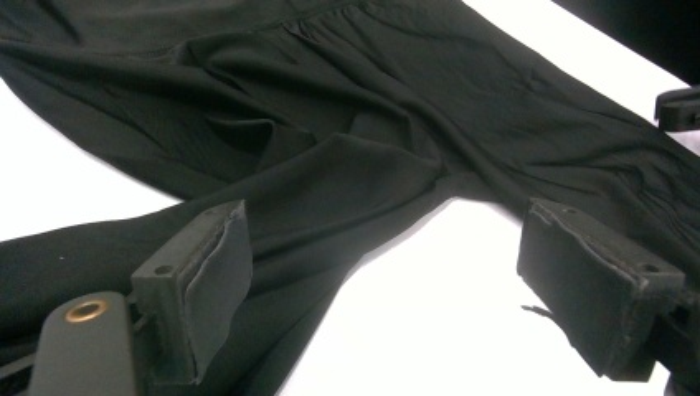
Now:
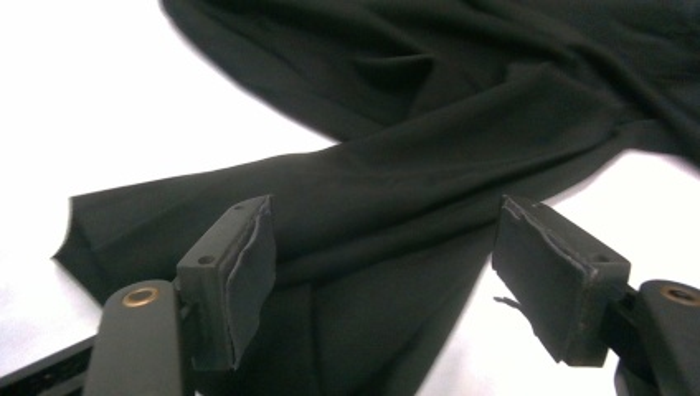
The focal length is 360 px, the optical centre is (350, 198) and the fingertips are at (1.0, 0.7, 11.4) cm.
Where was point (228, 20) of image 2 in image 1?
[70, 88]
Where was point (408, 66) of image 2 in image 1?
[253, 129]
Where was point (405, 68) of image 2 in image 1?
[251, 130]
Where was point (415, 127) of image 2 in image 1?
[256, 183]
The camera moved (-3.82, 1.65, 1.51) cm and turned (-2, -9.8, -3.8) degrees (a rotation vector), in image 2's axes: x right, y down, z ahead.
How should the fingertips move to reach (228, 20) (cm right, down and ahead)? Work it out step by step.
Same point in image 1: (70, 88)
Lens distortion: small
With the camera's turn undone = (70, 88) rotated by (2, 9.8, 3.8) degrees = (163, 72)
Parallax in x = 163 − 228 = -65 px
Pixels from centre = 163 − 350 = -187 px
Depth = (focal length × move right − pixels from centre × move ahead) / parallax = (360 × (-3.82) − (-187) × 1.51) / (-65) = (-1375.2 − (-282.37)) / (-65) = -1092.83 / (-65) = 16.8 cm
Right of the camera = (x − centre x) × depth / focal length = (228 − 350) × 16.8 / 360 = -5.7 cm
Down from the camera = (y − centre y) × depth / focal length = (20 − 198) × 16.8 / 360 = -8.3 cm
Offset = (right, down, depth) − fingertips = (-5.7, -8.3, 16.8) − (1.0, 0.7, 11.4) = (-6.7, -9.0, 5.4) cm
Would closing now pinch that exact spot? no
